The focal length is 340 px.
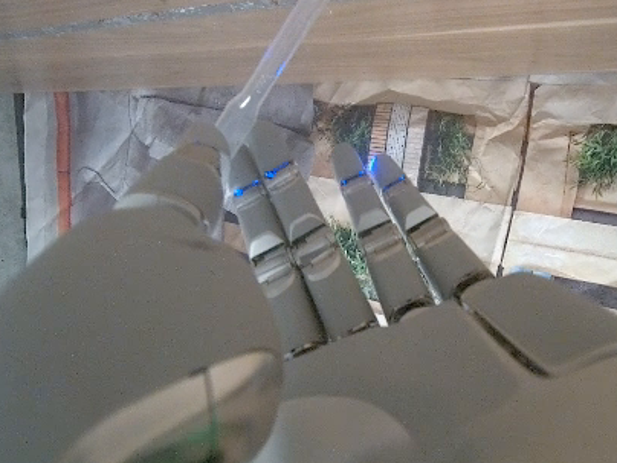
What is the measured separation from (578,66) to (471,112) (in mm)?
142

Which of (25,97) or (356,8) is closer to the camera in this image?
(356,8)

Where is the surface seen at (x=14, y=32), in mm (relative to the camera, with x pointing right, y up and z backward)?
(-373, 234, -503)

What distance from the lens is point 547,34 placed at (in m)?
0.347

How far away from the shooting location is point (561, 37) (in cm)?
35.0

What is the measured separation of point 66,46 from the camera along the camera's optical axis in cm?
54.0

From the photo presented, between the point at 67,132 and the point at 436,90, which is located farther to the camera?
the point at 67,132

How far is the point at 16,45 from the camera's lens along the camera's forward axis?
0.553 meters

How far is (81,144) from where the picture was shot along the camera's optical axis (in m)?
0.860

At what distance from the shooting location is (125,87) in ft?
2.483

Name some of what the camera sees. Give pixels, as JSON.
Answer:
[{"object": "clear pipette", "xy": [280, 55]}]

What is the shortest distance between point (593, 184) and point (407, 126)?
0.279m

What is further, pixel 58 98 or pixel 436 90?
pixel 58 98

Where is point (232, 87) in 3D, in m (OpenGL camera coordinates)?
(-0.137, 0.249, -0.679)

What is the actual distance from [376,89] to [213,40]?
0.845 ft

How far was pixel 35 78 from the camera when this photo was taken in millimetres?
754

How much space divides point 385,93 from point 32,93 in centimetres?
84.3

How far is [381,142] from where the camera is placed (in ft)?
1.833
